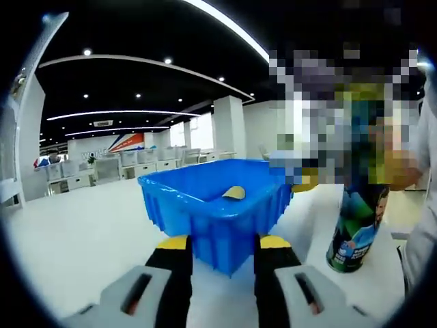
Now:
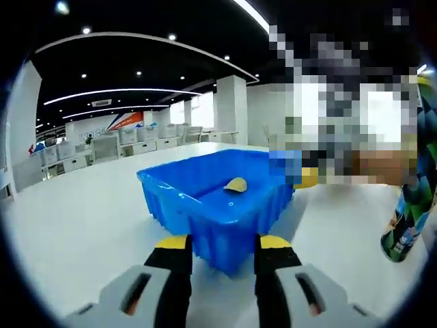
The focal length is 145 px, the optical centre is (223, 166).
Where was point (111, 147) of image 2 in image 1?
[113, 168]
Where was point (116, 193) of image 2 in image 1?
[120, 209]
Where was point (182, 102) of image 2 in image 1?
[182, 124]
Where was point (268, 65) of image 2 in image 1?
[261, 83]
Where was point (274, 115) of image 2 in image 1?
[269, 133]
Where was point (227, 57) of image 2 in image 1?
[222, 78]
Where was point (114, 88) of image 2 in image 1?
[115, 109]
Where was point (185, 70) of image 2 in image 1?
[182, 92]
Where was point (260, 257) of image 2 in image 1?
on the gripper
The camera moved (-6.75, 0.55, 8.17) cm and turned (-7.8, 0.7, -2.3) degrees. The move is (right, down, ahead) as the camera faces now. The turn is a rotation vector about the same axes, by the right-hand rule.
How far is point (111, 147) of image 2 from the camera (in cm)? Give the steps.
Same point in image 1: (113, 168)
Lens distortion: too large to triangulate
Estimated depth ≈ 153.4 cm
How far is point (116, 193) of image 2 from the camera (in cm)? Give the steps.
Same point in image 1: (120, 209)
Lens distortion: too large to triangulate
Estimated depth ≈ 26.6 cm
